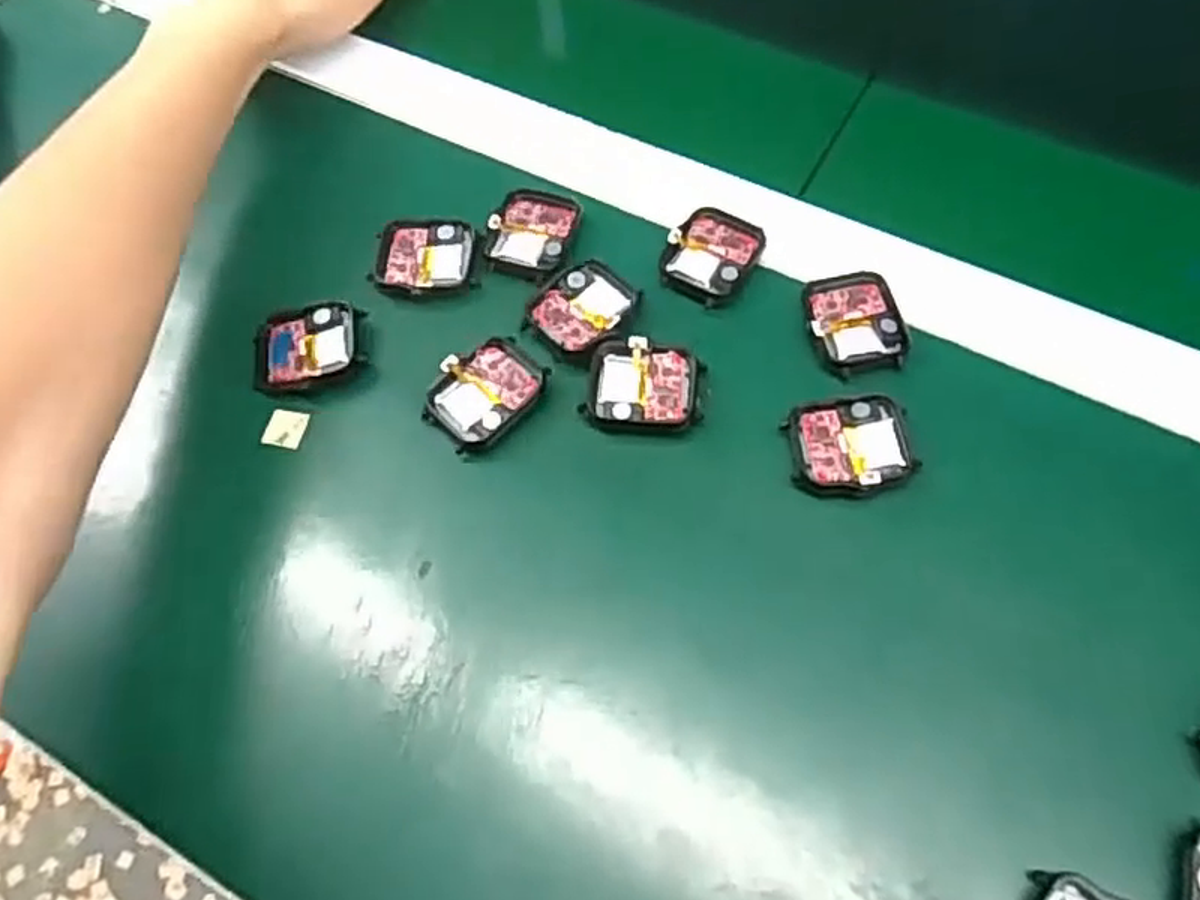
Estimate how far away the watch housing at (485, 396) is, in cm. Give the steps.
Opposite edges: (440, 430), (522, 350)
Real size: about 4.7 cm
Size in pixels = sqrt((522 - 440)^2 + (430 - 350)^2) = 115 px
Focal length: about 930 px
Distance = focal length * real size / size in pixels = 930 * 4.7 / 115 = 38.0 cm
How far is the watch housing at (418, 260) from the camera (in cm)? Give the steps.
Opposite edges: (375, 260), (476, 260)
Real size: about 4.5 cm
Size in pixels = 476 - 375 = 101 px
Distance = focal length * real size / size in pixels = 930 * 4.5 / 101 = 41.4 cm
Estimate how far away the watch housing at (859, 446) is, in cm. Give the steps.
Opposite edges: (788, 448), (912, 448)
Real size: about 4.8 cm
Size in pixels = 912 - 788 = 124 px
Distance = focal length * real size / size in pixels = 930 * 4.8 / 124 = 36.0 cm
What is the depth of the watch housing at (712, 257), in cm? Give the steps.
Opposite edges: (730, 214), (688, 298)
Real size: about 4.1 cm
Size in pixels = sqrt((730 - 688)^2 + (298 - 214)^2) = 94 px
Distance = focal length * real size / size in pixels = 930 * 4.1 / 94 = 40.6 cm
